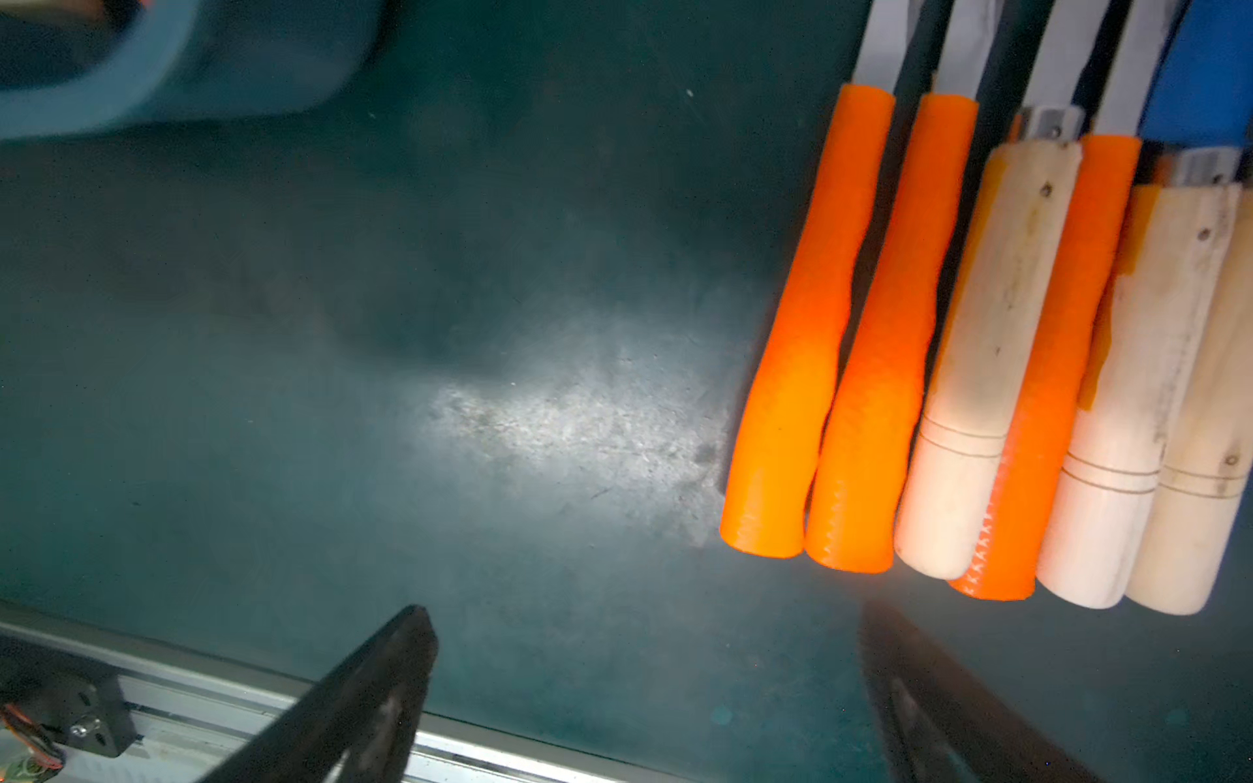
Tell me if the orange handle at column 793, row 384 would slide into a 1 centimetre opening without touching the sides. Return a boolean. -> False
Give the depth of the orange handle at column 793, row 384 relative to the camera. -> 14.3 centimetres or so.
